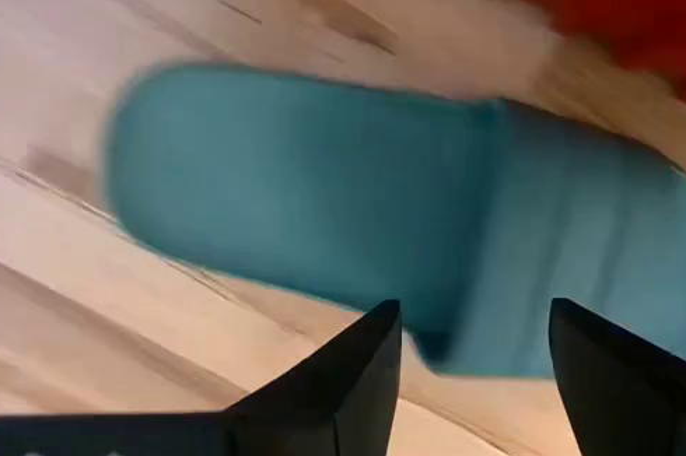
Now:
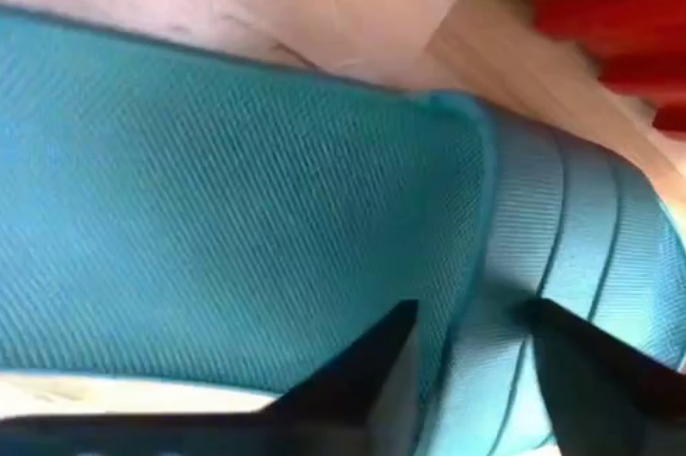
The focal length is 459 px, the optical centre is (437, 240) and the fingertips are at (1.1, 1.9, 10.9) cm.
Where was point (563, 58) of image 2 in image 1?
[645, 85]
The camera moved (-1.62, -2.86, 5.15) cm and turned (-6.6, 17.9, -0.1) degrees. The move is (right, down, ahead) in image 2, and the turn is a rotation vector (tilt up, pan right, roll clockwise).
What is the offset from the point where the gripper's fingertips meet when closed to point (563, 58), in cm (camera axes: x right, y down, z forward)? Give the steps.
In image 1: (645, 85)
Lens distortion: small
With the camera's turn undone = (645, 85) rotated by (6.6, -17.9, 0.1) degrees = (495, 40)
Parallax in x = 495 - 563 = -68 px
Pixels from centre = 495 - 437 = 58 px
Depth = (focal length * move right - pixels from centre * move ahead) / parallax = (459 * (-1.62) - 58 * 5.15) / (-68) = (-743.58 - 298.7) / (-68) = -1042.28 / (-68) = 15.3 cm
Right of the camera = (x - centre x) * depth / focal length = (563 - 437) * 15.3 / 459 = 4.2 cm
Down from the camera = (y - centre y) * depth / focal length = (58 - 240) * 15.3 / 459 = -6.1 cm
From the fingertips = (right, down, depth) - fingertips = (4.2, -6.1, 15.3) - (1.1, 1.9, 10.9) = (3.1, -8.0, 4.4) cm
Between the fingers? no
